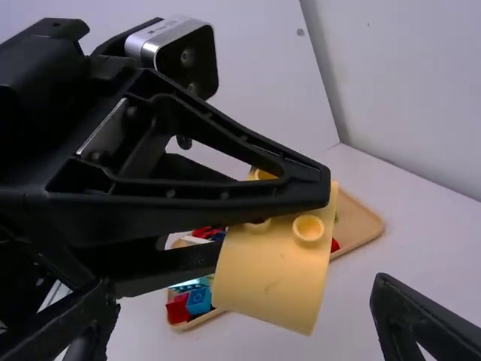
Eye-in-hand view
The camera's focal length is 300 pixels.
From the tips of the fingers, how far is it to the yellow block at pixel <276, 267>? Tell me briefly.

The yellow block at pixel <276, 267> sits 17 millimeters from the gripper's fingertips.

